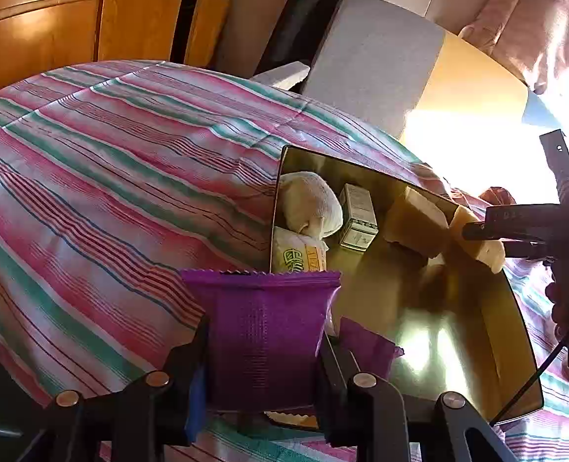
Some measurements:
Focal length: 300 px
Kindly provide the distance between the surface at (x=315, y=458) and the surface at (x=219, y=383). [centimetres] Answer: 12.8 cm
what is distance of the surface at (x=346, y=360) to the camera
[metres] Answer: 0.086 m
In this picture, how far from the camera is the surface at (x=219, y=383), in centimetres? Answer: 8.5 cm
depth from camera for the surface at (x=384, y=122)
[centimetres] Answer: 96.0 cm
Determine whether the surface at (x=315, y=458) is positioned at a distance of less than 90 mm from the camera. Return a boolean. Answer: false
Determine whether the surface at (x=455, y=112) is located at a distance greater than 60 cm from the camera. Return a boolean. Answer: true
